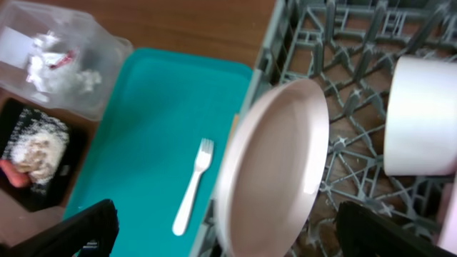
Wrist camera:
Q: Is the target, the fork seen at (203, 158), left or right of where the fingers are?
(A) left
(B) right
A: (A)
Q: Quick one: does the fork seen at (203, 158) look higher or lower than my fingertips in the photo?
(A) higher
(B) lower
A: (A)
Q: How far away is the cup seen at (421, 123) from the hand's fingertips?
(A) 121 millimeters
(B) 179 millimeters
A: (B)
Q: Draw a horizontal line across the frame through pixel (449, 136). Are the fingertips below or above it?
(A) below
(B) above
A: (A)
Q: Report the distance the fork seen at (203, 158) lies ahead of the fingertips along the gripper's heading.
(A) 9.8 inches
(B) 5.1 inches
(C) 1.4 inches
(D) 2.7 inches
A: (A)
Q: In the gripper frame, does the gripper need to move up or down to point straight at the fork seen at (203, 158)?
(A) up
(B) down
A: (B)
